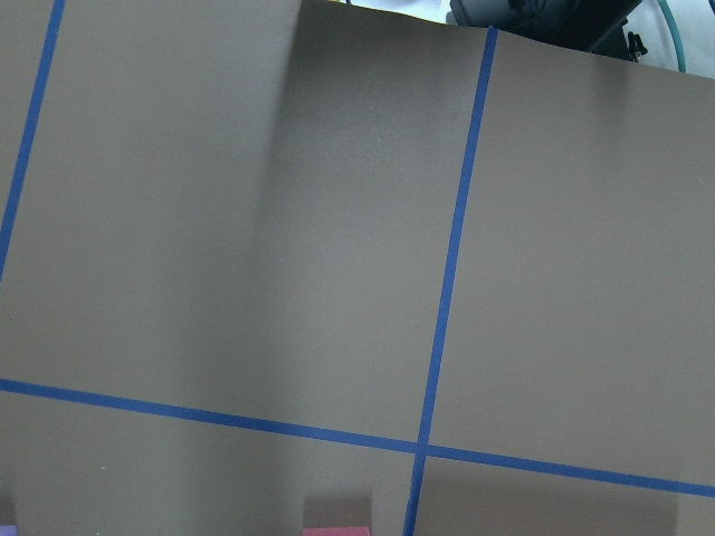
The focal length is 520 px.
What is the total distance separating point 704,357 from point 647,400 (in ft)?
0.236

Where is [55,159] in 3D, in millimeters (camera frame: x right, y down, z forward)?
(-275, -97, 467)

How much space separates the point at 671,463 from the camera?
19.36 inches

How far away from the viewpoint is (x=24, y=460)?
1.474 feet

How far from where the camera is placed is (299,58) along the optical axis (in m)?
0.489

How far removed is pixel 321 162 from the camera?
1.590 feet

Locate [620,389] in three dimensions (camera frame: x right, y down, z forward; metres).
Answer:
(0.251, 0.118, 0.492)

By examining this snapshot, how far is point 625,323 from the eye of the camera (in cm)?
49.6

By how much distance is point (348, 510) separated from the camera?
1.532 ft

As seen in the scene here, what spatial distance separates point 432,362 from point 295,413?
0.135m

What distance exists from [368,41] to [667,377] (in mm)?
434

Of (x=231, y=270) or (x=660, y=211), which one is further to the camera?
(x=660, y=211)

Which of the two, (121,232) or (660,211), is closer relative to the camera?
(121,232)

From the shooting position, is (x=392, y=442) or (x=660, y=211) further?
(x=660, y=211)

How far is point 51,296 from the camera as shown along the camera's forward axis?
45.9cm

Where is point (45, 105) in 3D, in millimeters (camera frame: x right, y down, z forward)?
(-285, -147, 469)

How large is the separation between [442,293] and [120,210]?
306 mm

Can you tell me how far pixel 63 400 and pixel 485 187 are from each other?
0.431 m

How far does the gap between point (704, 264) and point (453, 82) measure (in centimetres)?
30.5

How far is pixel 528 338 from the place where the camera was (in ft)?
1.604

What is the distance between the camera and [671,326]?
0.500 m
